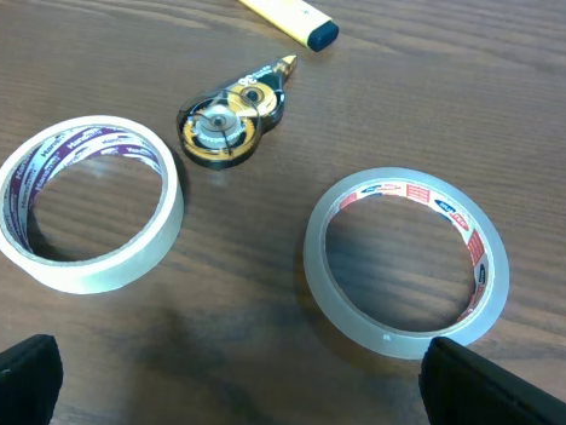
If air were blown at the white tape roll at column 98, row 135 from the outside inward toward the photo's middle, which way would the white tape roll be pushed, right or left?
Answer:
right
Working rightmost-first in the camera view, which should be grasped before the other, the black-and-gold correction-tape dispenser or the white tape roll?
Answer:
the black-and-gold correction-tape dispenser
